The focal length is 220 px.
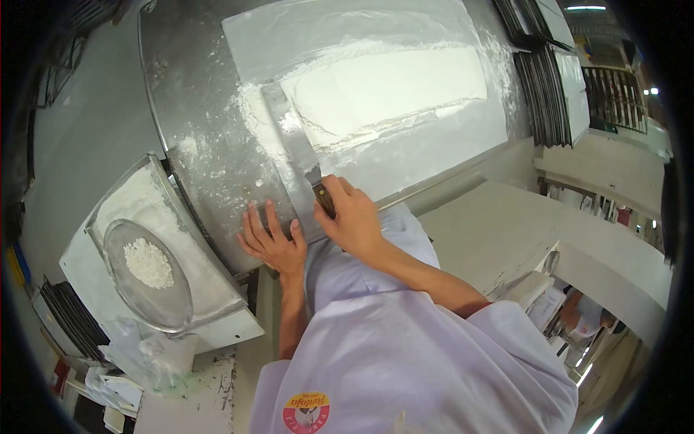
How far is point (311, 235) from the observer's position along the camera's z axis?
1.375 feet

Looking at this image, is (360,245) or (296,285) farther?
(296,285)

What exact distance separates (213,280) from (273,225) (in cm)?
18.3

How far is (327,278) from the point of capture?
0.42 metres

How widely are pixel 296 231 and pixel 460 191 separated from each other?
1379 mm

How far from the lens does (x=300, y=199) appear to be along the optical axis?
15.28 inches

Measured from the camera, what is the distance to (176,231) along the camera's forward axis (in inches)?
12.82

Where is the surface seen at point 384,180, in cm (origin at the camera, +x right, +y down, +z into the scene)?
(8.6, -6.5, 42.5)

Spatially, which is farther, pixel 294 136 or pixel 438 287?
pixel 294 136

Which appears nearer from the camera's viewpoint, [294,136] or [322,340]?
[322,340]

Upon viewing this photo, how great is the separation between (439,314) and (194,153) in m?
0.45

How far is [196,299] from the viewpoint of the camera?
14.37 inches

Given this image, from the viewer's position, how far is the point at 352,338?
0.837 ft

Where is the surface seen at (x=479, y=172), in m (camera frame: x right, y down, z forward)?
(0.908, -0.269, 1.226)

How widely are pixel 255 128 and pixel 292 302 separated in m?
0.32

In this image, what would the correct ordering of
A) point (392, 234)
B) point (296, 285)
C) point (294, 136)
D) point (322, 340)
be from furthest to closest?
point (392, 234), point (296, 285), point (294, 136), point (322, 340)

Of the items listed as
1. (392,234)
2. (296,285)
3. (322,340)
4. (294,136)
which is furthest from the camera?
(392,234)

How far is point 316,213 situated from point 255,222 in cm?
10.4

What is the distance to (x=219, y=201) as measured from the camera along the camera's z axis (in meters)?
0.35

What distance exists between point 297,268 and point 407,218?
0.33 m

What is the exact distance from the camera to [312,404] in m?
0.19

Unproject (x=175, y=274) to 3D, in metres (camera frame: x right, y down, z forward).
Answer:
(-0.338, 0.124, 0.348)

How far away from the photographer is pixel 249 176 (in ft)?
1.17
